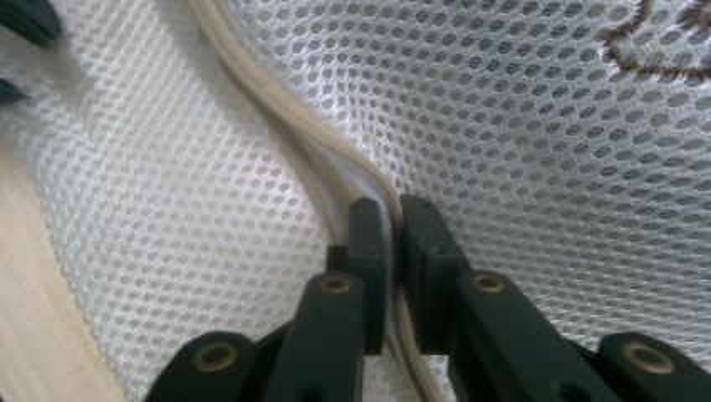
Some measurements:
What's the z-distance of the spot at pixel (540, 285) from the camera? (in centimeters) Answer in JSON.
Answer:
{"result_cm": 9.8}
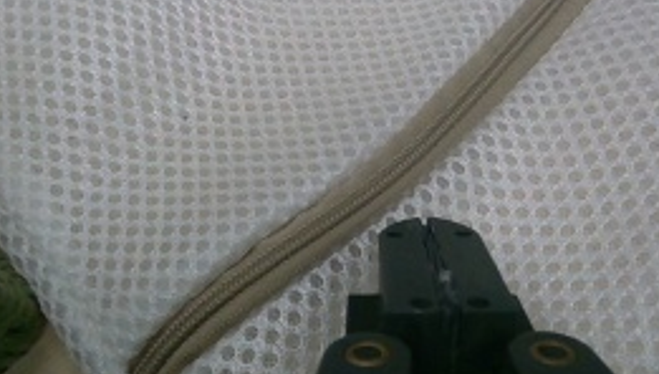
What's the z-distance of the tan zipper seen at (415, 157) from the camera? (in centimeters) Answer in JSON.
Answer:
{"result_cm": 10.7}
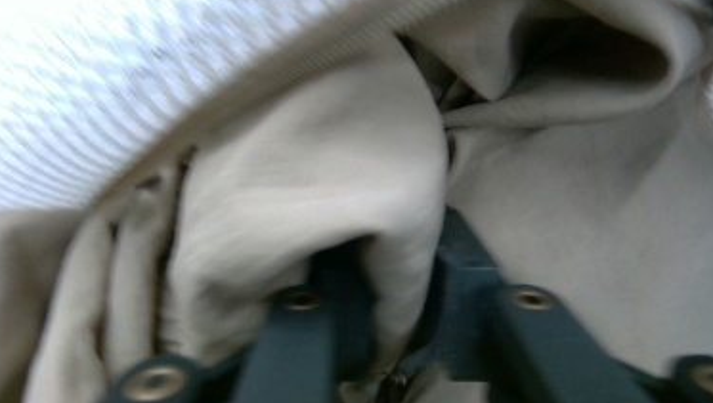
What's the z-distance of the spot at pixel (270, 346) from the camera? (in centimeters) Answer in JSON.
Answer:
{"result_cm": 6.2}
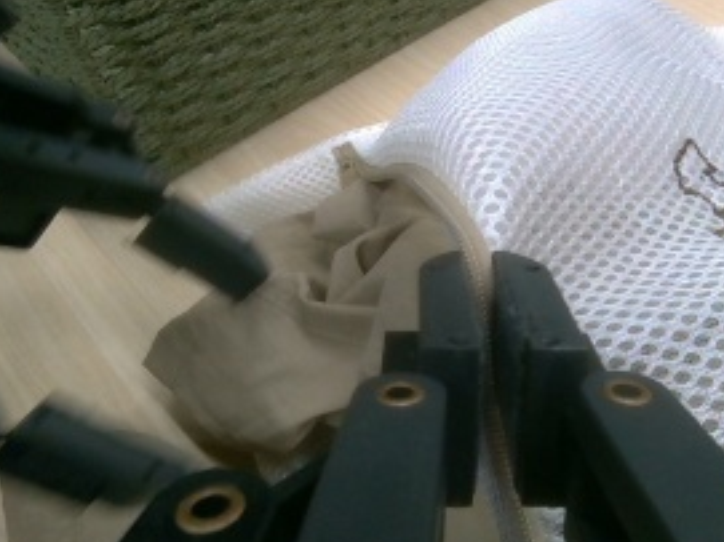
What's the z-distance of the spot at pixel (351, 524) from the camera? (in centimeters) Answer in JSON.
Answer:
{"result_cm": 5.2}
